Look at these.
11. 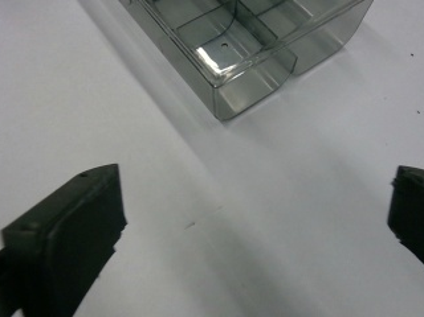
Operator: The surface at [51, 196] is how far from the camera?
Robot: ~7.2 centimeters
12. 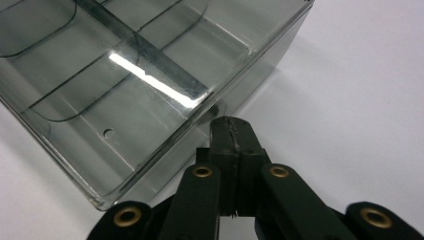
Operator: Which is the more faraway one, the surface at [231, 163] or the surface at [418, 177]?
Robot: the surface at [418, 177]
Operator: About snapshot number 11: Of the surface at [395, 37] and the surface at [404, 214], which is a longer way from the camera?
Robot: the surface at [395, 37]
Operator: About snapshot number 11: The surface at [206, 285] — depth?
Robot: ~15.1 centimeters
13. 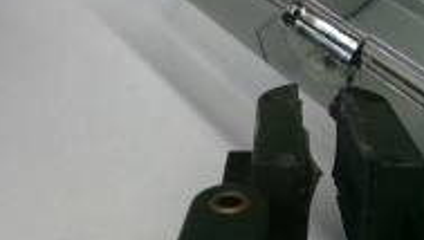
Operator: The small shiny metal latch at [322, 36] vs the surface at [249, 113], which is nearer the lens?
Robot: the small shiny metal latch at [322, 36]
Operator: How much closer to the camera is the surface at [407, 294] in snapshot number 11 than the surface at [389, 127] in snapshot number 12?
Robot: 5.9 centimeters
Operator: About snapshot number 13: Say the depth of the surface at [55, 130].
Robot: ~16.6 centimeters
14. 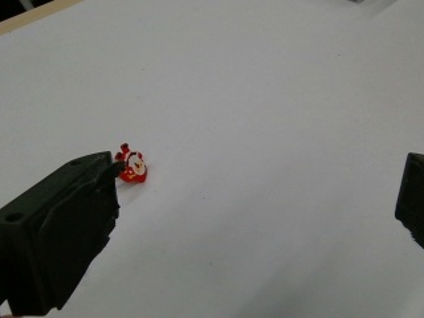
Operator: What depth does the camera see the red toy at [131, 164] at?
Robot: ~19.3 centimeters
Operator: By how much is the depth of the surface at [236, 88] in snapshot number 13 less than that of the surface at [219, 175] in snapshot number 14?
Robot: 3.9 centimeters
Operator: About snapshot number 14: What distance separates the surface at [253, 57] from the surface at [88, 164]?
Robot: ~21.8 centimeters
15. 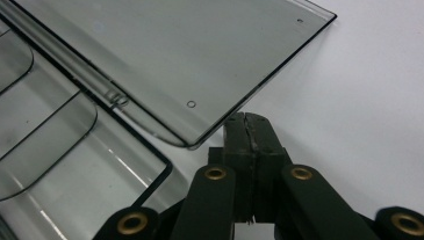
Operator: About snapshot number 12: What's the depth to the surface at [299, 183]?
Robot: ~6.4 centimeters
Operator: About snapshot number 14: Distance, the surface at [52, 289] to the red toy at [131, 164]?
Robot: ~13.0 centimeters
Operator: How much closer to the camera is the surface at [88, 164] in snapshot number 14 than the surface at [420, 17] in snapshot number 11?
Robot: 13.0 centimeters
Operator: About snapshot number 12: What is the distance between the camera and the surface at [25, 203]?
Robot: ~16.4 centimeters
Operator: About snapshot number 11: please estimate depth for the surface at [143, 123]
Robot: ~18.8 centimeters
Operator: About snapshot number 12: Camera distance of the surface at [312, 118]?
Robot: ~20.1 centimeters
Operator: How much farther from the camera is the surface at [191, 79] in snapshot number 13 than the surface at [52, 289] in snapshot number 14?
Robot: 9.6 centimeters
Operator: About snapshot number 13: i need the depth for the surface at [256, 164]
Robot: ~7.3 centimeters
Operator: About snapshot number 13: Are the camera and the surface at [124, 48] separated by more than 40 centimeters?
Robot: nope
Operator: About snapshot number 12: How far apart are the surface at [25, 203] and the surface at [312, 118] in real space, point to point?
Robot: ~23.7 centimeters
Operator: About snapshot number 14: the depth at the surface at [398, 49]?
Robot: ~24.2 centimeters
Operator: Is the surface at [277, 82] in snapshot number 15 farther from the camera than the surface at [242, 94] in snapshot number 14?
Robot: nope
